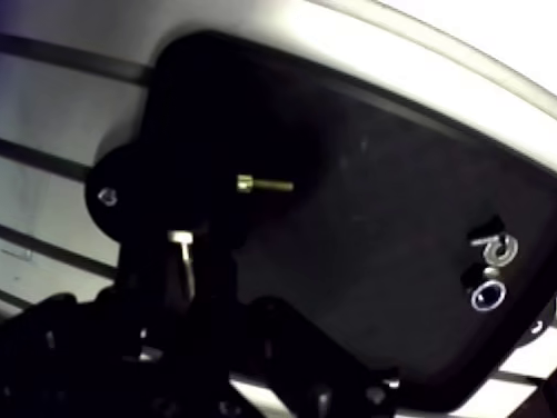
- the point at [294, 202] depth value: 171 millimeters
- the point at [75, 176] camera range: 176 millimeters
- the point at [437, 212] range from camera: 171 millimeters
- the point at [23, 170] depth (from camera): 173 millimeters
- the point at [444, 115] depth estimate: 153 millimeters
- spatial distance the point at [437, 212] to the point at [75, 176]: 159 millimeters
- the point at [370, 39] ↔ the point at [15, 198] distance: 175 millimeters
- the point at [370, 39] range from camera: 143 millimeters
